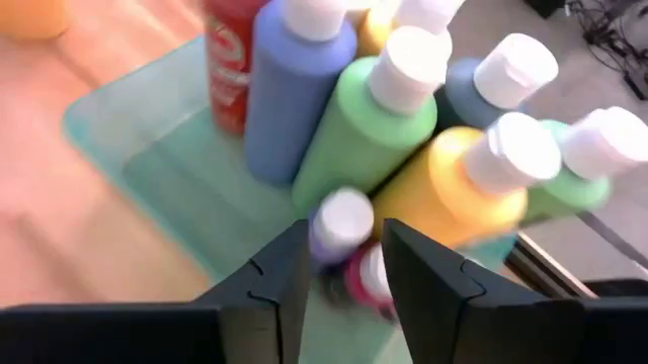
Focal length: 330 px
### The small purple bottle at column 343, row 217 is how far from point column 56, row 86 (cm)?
~25.2 cm

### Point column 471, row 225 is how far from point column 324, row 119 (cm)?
~8.5 cm

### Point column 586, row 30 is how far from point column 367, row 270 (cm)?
~284.7 cm

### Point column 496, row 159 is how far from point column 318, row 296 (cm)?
~15.6 cm

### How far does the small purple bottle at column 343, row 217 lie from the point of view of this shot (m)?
~0.159 m

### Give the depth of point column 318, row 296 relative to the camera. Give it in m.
~0.231 m

